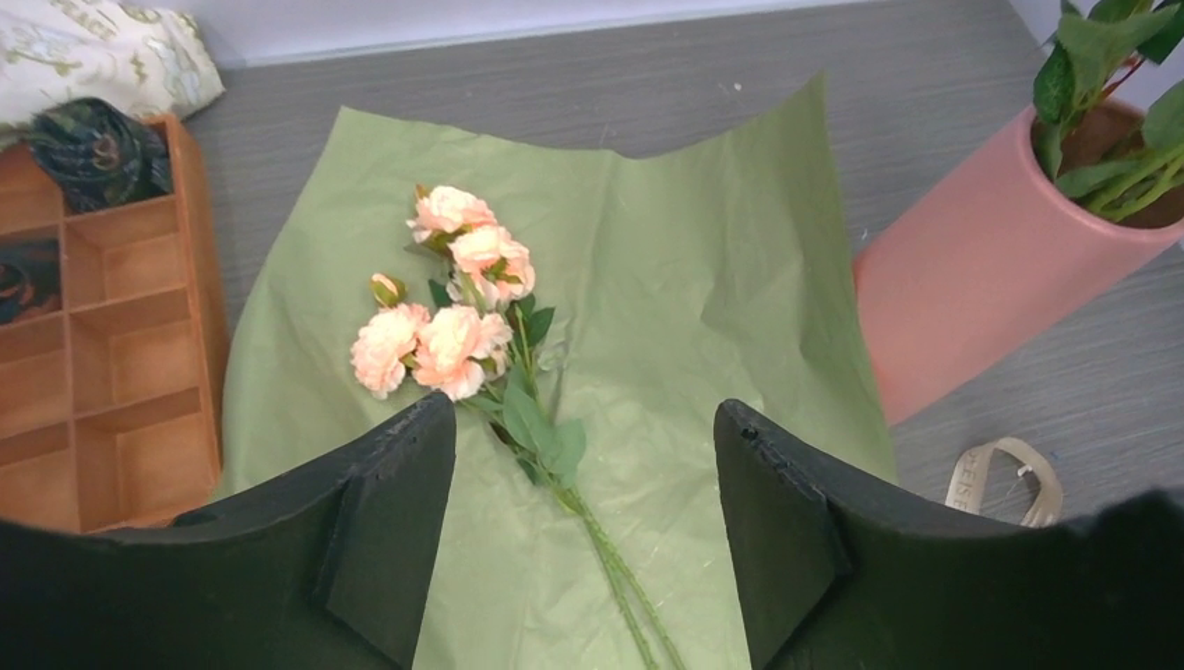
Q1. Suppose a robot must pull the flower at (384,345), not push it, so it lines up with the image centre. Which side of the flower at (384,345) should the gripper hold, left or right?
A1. right

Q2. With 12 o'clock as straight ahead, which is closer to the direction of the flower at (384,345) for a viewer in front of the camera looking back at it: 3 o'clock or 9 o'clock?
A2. 3 o'clock

